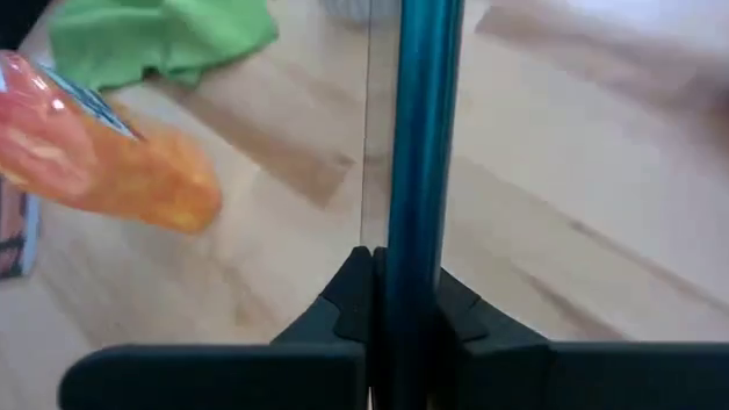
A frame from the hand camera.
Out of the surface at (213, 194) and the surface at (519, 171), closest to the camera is the surface at (519, 171).
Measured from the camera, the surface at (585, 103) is 27.2 centimeters away.
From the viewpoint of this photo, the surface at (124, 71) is 41.3 centimeters away.
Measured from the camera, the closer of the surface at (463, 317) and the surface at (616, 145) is the surface at (463, 317).
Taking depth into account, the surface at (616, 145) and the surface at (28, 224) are 55.0 centimeters apart.
